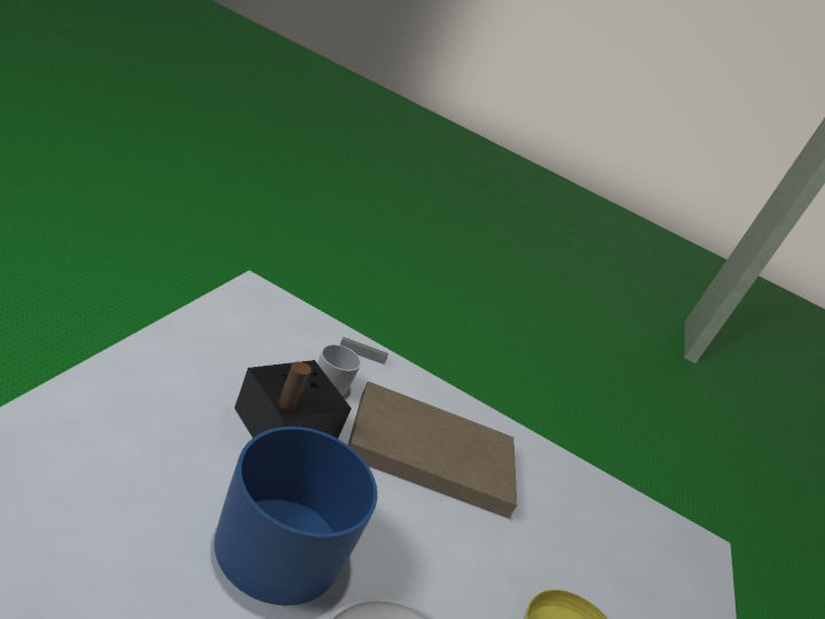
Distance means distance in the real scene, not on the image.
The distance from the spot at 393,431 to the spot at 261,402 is 17.5cm.
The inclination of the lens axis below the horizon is 28 degrees.
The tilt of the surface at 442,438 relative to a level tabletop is 0 degrees.
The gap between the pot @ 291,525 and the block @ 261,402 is 4.9cm.
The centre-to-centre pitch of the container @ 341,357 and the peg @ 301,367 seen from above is 15.0cm.
